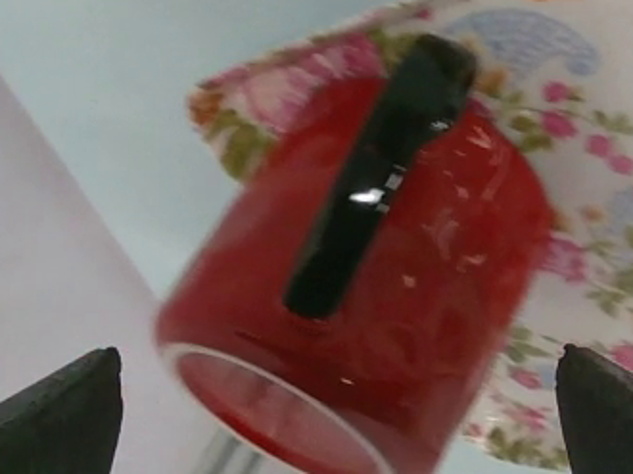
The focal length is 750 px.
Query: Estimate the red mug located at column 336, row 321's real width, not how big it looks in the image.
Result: 8 centimetres
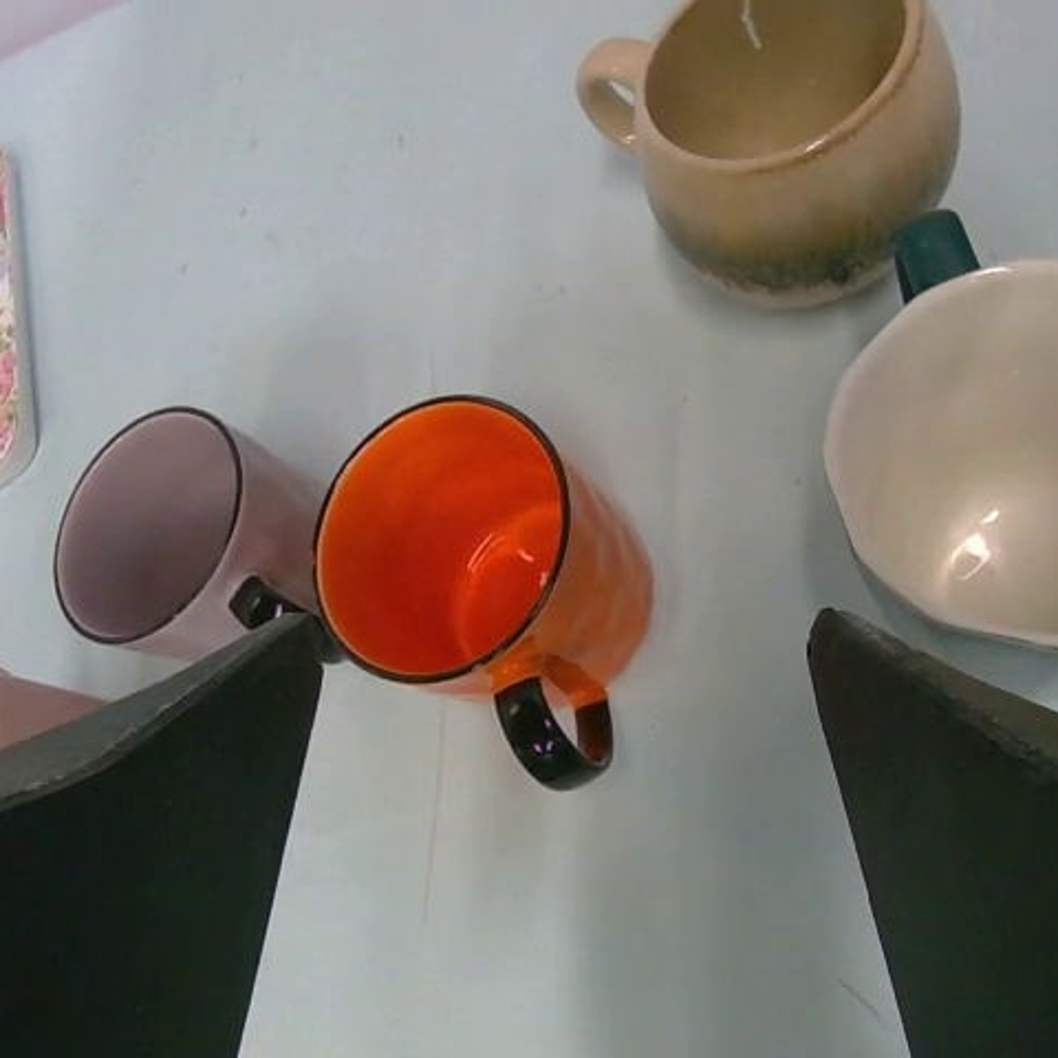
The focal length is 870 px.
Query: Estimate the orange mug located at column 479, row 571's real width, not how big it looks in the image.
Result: 7 centimetres
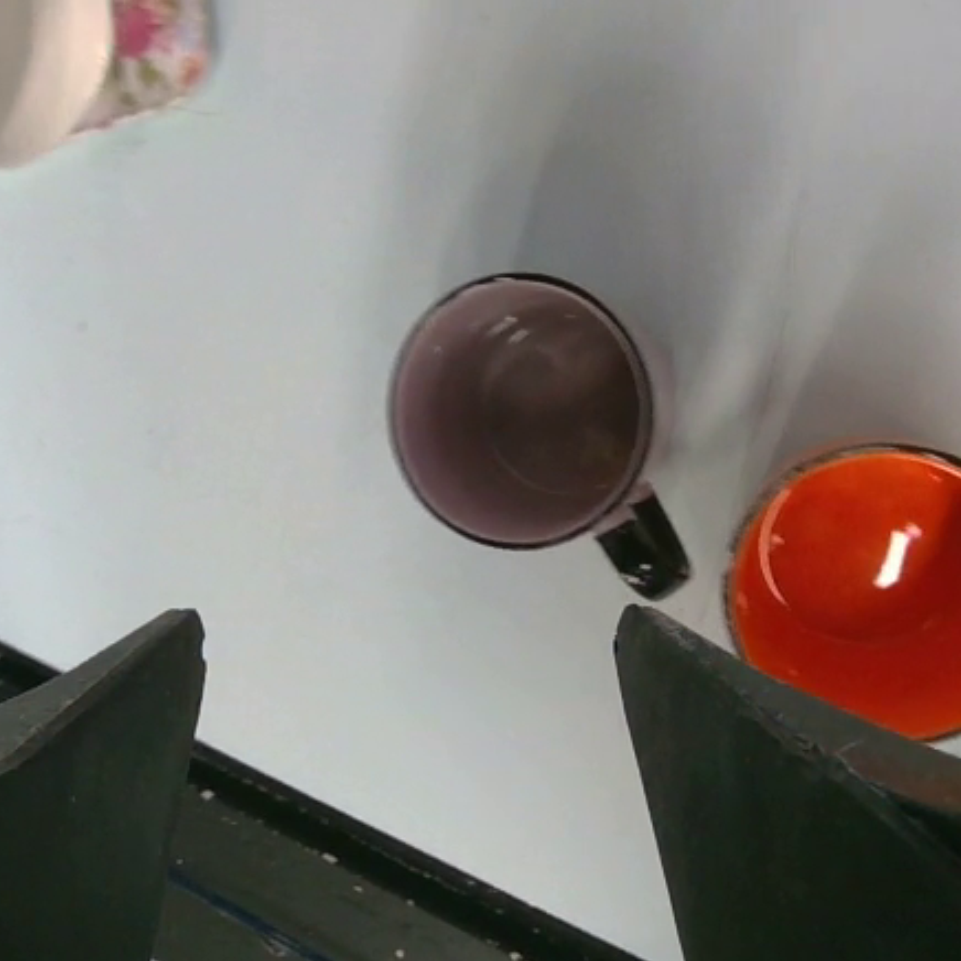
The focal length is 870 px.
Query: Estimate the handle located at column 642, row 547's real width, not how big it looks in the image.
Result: 2 centimetres
